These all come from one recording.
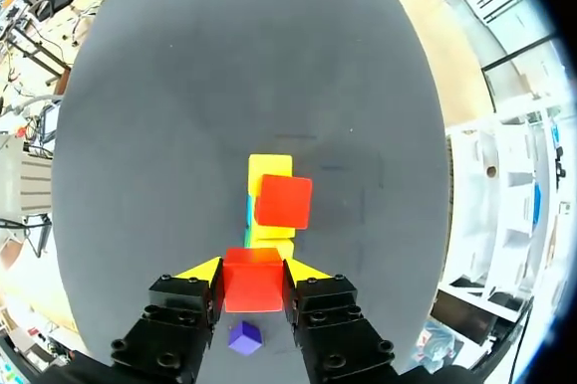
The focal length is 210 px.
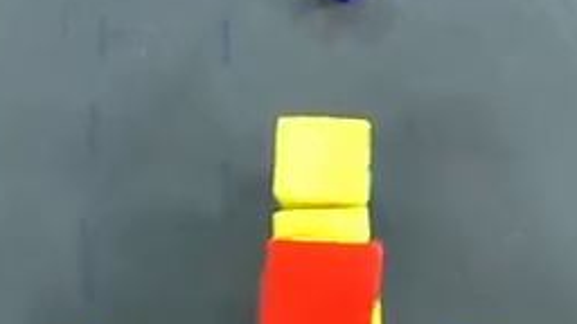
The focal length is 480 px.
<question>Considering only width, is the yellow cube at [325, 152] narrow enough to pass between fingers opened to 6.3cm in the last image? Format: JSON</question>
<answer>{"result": true}</answer>
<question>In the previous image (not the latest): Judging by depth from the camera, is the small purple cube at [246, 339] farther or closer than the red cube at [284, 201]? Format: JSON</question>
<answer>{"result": "farther"}</answer>
